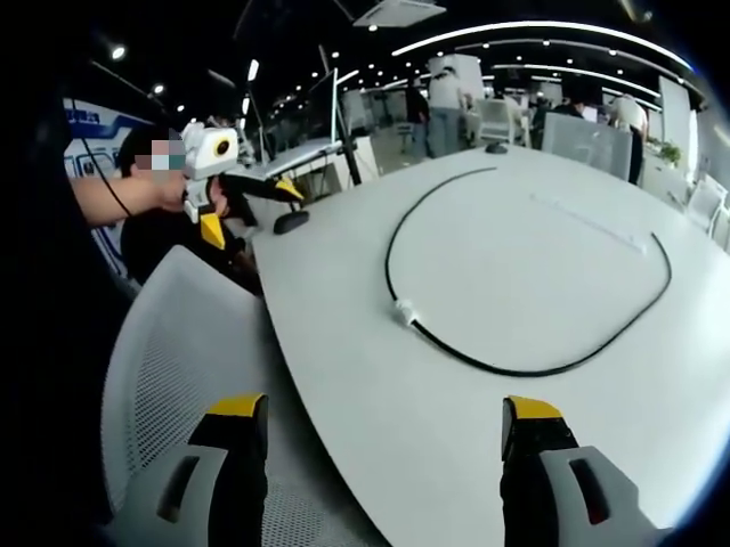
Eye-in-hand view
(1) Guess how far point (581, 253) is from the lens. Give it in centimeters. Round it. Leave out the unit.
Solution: 28
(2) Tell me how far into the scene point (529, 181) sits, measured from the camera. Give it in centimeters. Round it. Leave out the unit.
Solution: 52
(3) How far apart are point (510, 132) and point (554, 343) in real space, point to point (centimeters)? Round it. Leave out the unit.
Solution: 297
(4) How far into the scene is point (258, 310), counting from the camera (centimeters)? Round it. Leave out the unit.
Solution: 37
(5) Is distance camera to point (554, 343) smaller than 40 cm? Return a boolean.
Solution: true
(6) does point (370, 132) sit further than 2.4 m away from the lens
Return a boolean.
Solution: true
